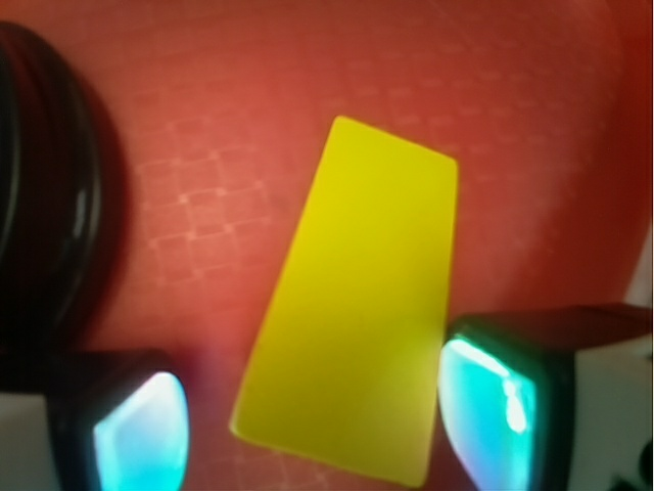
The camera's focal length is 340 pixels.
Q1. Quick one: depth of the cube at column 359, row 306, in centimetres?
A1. Approximately 6.5 cm

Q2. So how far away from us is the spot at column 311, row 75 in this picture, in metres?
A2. Approximately 0.077 m

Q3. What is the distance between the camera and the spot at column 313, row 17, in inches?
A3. Approximately 3.0 in

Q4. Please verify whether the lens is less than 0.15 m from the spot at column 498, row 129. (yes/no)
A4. Yes

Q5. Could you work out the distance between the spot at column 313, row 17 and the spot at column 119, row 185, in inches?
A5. Approximately 2.3 in

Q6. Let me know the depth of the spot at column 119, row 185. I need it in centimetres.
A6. Approximately 7.2 cm

